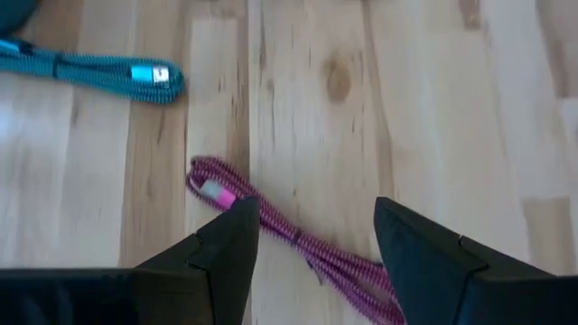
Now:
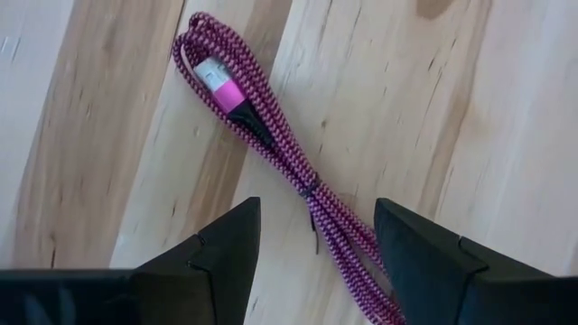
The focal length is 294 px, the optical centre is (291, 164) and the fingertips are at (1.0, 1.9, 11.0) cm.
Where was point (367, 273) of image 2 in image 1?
[364, 292]
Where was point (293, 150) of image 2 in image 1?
[276, 219]
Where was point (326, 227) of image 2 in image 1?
[319, 264]
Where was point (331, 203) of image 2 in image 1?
[316, 246]
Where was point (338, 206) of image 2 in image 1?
[322, 247]
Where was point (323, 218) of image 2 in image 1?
[314, 259]
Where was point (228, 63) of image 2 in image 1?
[219, 180]
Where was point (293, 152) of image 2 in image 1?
[276, 220]
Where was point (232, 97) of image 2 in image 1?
[227, 198]
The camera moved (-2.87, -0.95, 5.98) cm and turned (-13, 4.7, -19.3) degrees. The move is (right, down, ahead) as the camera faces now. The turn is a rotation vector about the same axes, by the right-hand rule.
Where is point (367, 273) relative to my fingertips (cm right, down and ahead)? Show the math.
In image 1: (364, 292)
Lens distortion: small
With the camera's turn undone = (364, 292) rotated by (13, -4.7, 19.3) degrees = (303, 230)
Disparity in x = 303 - 367 = -64 px
Pixels from centre = 303 - 291 = 12 px
Depth = (focal length * move right - pixels from centre * move ahead) / disparity = (294 * (-2.87) - 12 * 5.98) / (-64) = (-843.78 - 71.76) / (-64) = -915.54 / (-64) = 14.3 cm
Right of the camera = (x - centre x) * depth / focal length = (367 - 291) * 14.3 / 294 = 3.7 cm
Down from the camera = (y - centre y) * depth / focal length = (273 - 164) * 14.3 / 294 = 5.3 cm
From the fingertips = (right, down, depth) - fingertips = (3.7, 5.3, 14.3) - (1.0, 1.9, 11.0) = (2.7, 3.4, 3.3) cm
Between the fingers? no
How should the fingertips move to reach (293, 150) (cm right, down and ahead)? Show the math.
In image 1: (276, 219)
Lens distortion: small
With the camera's turn undone = (276, 219) rotated by (13, -4.7, 19.3) degrees = (246, 141)
Disparity in x = 246 - 293 = -47 px
Pixels from centre = 246 - 291 = -45 px
Depth = (focal length * move right - pixels from centre * move ahead) / disparity = (294 * (-2.87) - (-45) * 5.98) / (-47) = (-843.78 - (-269.1)) / (-47) = -574.68 / (-47) = 12.2 cm
Right of the camera = (x - centre x) * depth / focal length = (293 - 291) * 12.2 / 294 = 0.1 cm
Down from the camera = (y - centre y) * depth / focal length = (150 - 164) * 12.2 / 294 = -0.6 cm
From the fingertips = (right, down, depth) - fingertips = (0.1, -0.6, 12.2) - (1.0, 1.9, 11.0) = (-0.9, -2.5, 1.2) cm
Between the fingers? no
